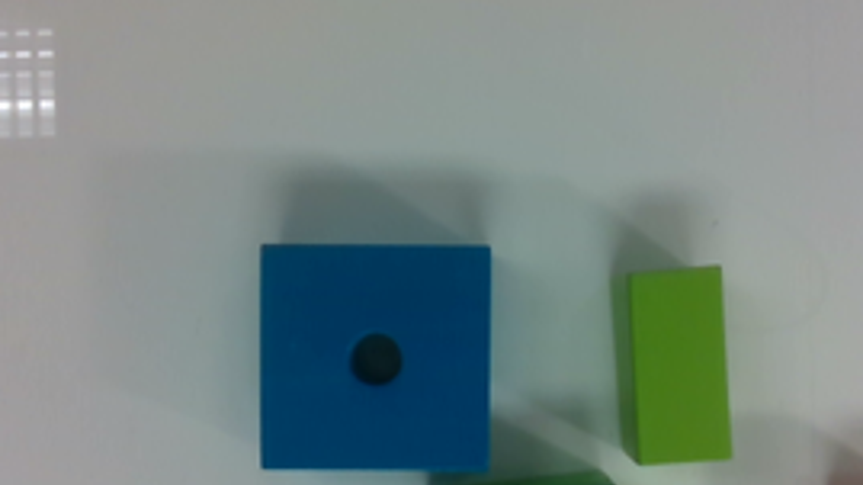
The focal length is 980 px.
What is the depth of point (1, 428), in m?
0.329
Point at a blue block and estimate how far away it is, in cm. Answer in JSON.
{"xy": [328, 297], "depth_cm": 29.8}
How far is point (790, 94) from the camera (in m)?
0.324
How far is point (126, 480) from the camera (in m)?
0.330
